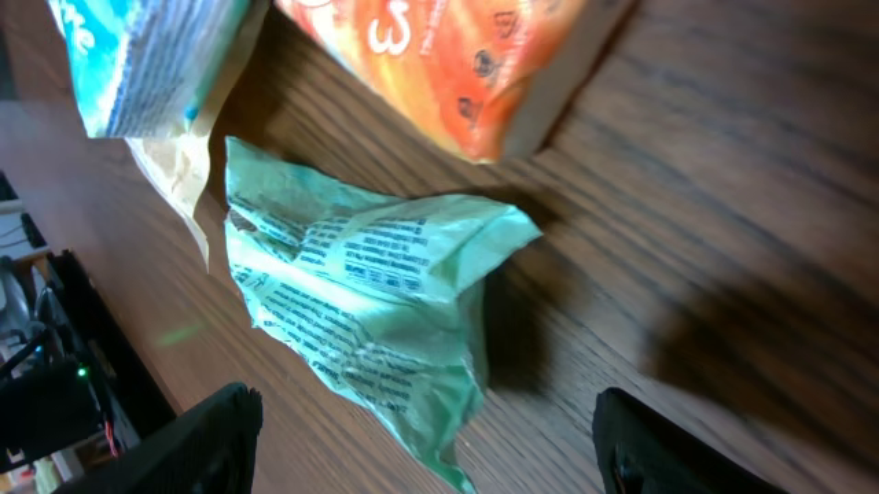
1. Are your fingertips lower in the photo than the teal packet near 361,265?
Yes.
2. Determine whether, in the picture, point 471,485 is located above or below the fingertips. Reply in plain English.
In the picture, point 471,485 is below the fingertips.
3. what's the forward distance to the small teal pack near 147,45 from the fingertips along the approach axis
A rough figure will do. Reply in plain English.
Roughly 46 mm ahead of the tips.
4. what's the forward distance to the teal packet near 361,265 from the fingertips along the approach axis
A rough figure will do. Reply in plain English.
Roughly 29 mm ahead of the tips.
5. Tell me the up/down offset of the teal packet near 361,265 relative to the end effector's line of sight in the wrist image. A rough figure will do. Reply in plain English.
Go 19 mm up.
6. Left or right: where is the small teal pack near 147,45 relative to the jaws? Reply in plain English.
Left, judging by the image.
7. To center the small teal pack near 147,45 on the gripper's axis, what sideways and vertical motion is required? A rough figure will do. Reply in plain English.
Shift 70 mm left and 71 mm up.
